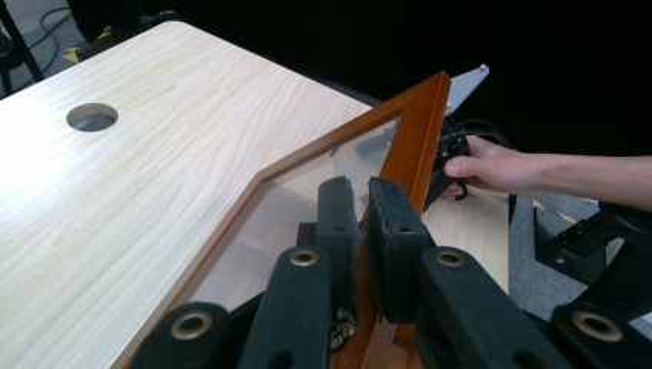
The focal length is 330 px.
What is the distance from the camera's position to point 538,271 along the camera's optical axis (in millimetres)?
1367

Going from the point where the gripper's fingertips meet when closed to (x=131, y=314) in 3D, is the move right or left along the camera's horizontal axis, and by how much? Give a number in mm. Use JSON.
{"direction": "left", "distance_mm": 169}

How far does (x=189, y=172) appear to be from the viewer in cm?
37.1

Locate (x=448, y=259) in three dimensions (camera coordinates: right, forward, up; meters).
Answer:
(0.027, 0.073, -0.016)

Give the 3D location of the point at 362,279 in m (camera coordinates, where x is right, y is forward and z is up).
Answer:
(0.011, 0.102, -0.029)

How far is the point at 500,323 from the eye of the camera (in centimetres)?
5.4

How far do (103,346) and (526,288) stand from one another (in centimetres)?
143.8

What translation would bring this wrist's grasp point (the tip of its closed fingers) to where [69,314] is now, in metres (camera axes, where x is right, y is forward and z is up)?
(-0.210, 0.146, -0.094)

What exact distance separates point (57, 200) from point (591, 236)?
168.8 cm

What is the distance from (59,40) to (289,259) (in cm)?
204.3

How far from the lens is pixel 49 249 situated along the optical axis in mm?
284

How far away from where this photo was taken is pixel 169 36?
51.7 centimetres

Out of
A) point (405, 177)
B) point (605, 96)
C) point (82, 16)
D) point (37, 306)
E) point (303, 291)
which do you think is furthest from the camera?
point (82, 16)

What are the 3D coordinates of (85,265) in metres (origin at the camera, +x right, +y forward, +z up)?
(-0.206, 0.284, -0.069)

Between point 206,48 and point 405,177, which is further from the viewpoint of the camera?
point 206,48

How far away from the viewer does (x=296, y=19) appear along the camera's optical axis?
0.723 metres

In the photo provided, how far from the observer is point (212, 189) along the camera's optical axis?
1.197ft

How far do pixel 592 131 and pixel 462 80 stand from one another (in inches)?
17.39

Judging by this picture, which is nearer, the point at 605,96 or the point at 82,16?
the point at 605,96

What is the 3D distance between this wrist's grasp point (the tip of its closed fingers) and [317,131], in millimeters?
364

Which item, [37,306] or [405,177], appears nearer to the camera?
[405,177]

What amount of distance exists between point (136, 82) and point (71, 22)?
172.3 cm

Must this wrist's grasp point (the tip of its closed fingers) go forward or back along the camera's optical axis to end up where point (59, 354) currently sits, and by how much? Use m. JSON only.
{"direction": "forward", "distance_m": 0.129}

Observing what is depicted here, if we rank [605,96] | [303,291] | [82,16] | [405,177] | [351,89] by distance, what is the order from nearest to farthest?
[303,291] → [405,177] → [605,96] → [351,89] → [82,16]

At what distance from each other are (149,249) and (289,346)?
303mm

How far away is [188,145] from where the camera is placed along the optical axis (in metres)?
0.393

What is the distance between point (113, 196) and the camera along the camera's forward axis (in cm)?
33.0
